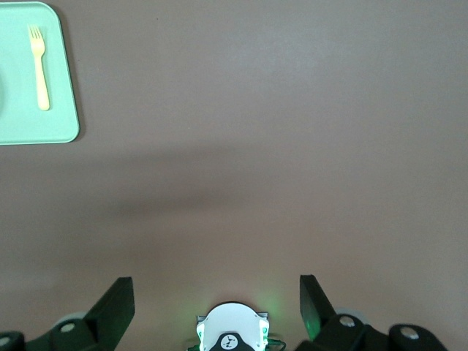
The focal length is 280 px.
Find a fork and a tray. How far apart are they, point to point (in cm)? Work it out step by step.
Fork: at (38, 47), depth ≈ 55.2 cm
Tray: at (25, 124), depth ≈ 59.8 cm
Offset across the image ≈ 15.6 cm
Depth offset = 59.8 − 55.2 = 4.6 cm
Total distance = √(offset across the image² + depth offset²) = √(15.6² + 4.6²) = 16.3 cm
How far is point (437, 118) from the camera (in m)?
0.581
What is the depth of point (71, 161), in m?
0.619
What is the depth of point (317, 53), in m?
0.550
